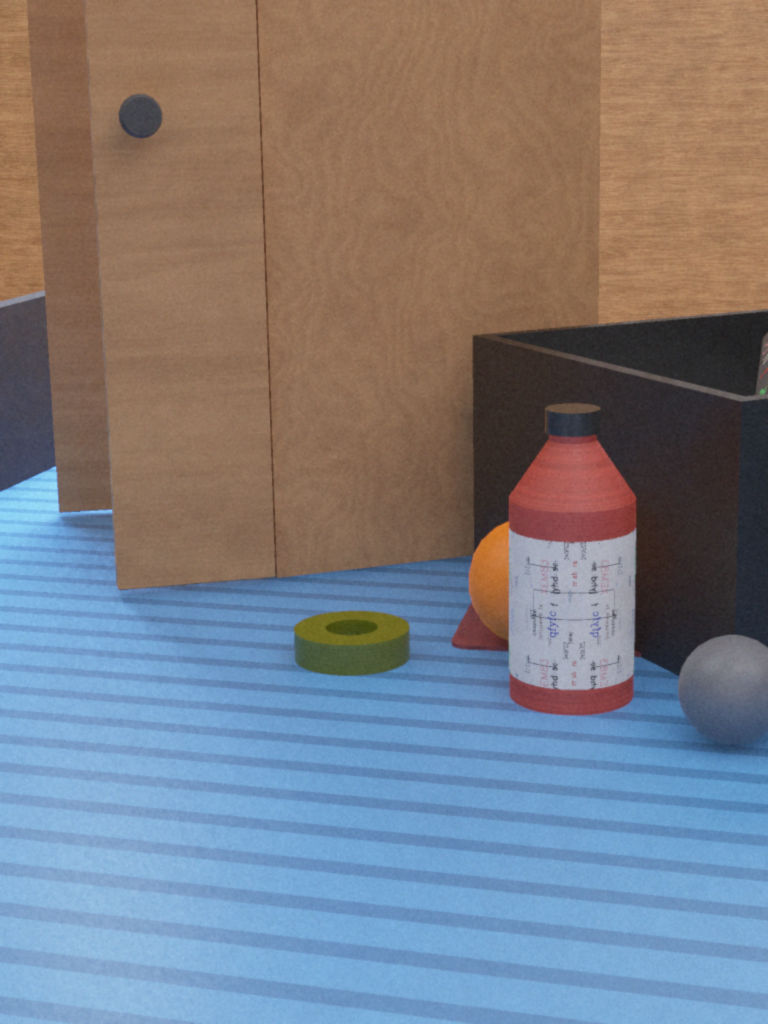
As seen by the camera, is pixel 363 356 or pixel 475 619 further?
pixel 363 356

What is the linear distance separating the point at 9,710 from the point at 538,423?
0.382 m

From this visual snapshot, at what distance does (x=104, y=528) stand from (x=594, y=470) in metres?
0.560

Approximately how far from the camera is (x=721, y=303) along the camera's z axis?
4647 millimetres

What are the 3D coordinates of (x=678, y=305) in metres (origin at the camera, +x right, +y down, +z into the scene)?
(0.765, -0.536, 4.672)

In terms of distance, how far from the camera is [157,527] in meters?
1.223

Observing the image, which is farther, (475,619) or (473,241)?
(473,241)

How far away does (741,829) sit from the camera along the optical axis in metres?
0.834

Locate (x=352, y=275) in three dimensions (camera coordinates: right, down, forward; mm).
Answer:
(-22, -162, 1229)

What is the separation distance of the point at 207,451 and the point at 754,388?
1.343 feet

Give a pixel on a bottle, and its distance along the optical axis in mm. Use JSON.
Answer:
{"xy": [572, 574], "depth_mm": 967}

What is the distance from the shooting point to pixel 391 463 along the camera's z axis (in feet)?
4.165

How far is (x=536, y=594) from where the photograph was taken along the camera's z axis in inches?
38.47

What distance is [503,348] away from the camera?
1188 mm

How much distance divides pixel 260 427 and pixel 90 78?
254 millimetres

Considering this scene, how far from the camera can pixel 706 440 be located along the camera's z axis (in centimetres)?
99.4

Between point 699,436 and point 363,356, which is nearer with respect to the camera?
point 699,436

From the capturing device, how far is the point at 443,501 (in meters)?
1.290
